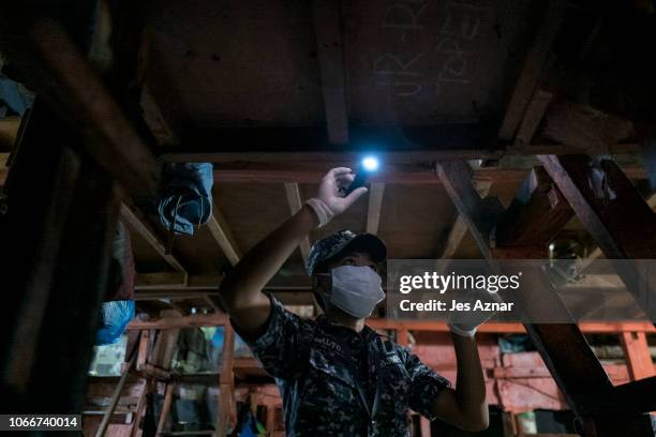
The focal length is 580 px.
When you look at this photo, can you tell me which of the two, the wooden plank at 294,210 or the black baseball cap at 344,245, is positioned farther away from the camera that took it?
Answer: My answer is the wooden plank.
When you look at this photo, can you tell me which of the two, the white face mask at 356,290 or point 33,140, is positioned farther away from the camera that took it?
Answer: My answer is the white face mask at 356,290.
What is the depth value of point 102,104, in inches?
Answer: Its depth is about 47.3 inches.
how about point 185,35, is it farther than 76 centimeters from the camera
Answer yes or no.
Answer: Yes
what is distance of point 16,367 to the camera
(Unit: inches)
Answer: Approximately 42.3 inches.
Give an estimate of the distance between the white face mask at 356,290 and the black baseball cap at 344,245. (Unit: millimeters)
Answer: Around 156 millimeters.
